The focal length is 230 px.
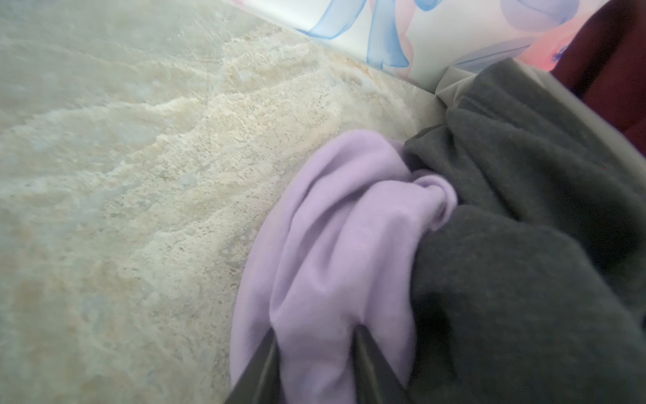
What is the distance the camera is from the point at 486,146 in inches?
4.37

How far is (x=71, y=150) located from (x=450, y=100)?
1.001 ft

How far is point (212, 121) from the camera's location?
0.137 meters

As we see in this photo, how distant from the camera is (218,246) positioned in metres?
0.118

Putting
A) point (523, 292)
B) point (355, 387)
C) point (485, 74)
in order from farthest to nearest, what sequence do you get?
point (485, 74) → point (355, 387) → point (523, 292)

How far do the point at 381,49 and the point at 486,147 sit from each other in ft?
0.620

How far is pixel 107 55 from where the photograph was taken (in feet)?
0.395

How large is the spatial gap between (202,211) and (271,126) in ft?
0.228

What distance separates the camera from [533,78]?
0.427ft

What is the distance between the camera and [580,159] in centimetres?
8.6

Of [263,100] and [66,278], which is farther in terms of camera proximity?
[263,100]

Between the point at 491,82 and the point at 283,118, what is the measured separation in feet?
0.426

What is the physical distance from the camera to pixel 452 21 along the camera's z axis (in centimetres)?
22.9

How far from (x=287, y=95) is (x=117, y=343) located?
0.161 meters

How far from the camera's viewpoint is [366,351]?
74 mm

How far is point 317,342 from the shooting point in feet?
0.255

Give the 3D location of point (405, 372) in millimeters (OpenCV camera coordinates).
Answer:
(30, 58, 82)

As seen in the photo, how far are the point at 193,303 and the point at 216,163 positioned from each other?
0.070 metres

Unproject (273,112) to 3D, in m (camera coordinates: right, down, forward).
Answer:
(-0.035, -0.058, 0.159)

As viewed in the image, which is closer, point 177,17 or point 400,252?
point 400,252

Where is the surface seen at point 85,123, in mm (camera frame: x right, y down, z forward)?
(-114, -35, 107)

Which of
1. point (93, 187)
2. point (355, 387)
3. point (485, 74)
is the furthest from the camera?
point (485, 74)

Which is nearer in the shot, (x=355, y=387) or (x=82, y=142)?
(x=355, y=387)
